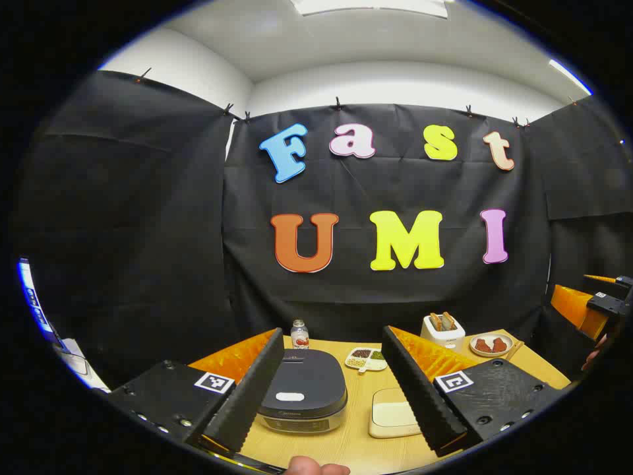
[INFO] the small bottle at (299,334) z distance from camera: 61 cm
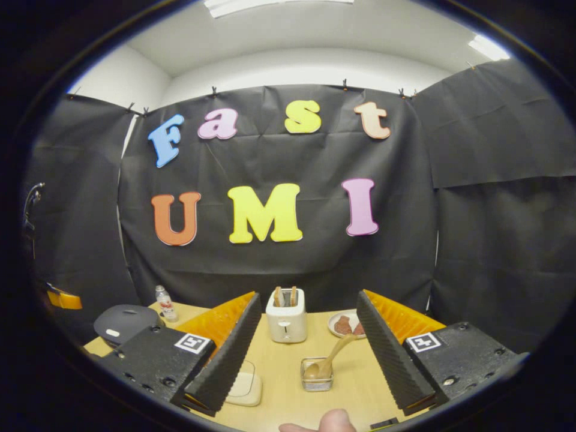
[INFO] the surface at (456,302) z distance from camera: 58 cm
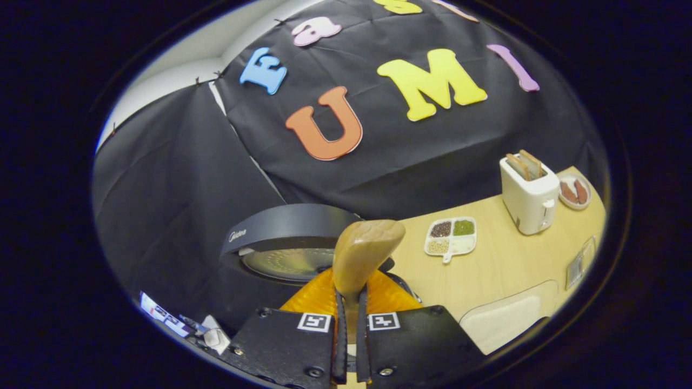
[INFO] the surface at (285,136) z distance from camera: 70 cm
